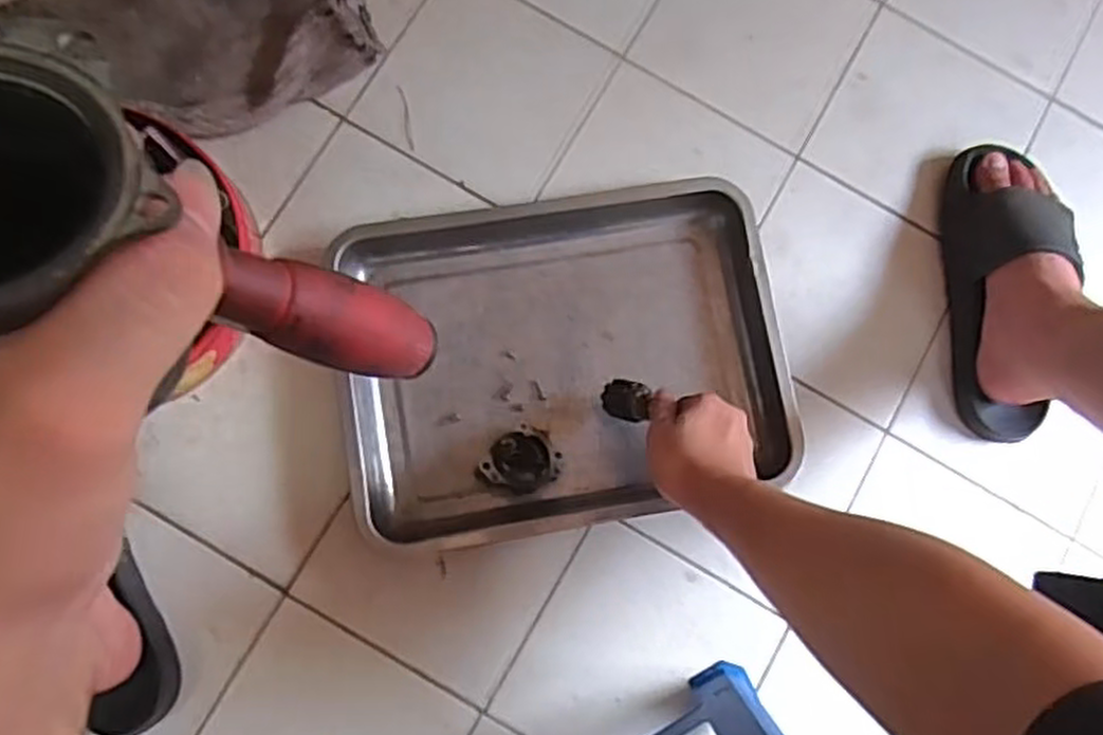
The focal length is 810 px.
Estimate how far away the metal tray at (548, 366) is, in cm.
73.3
